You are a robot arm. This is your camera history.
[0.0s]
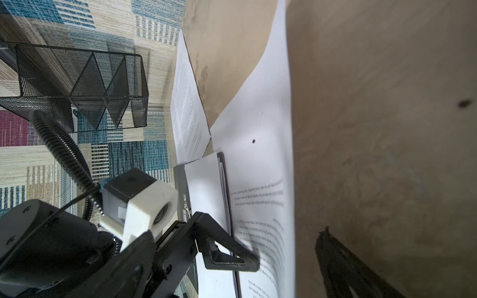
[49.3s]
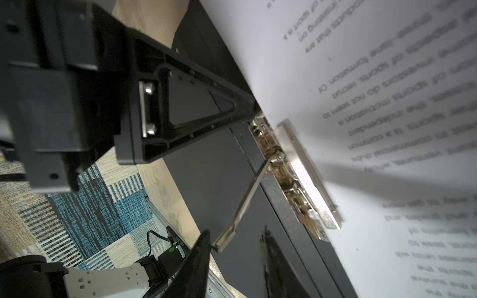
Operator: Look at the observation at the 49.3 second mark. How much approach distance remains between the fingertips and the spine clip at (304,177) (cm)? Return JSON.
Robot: {"answer_cm": 3.2}
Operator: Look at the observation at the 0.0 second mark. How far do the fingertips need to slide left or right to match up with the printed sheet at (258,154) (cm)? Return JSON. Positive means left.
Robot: {"left_cm": -2.4}
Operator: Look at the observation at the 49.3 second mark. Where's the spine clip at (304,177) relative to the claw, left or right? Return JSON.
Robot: {"answer": "right"}
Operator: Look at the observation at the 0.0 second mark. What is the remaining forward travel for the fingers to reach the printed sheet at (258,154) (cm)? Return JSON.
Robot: {"answer_cm": 8.3}
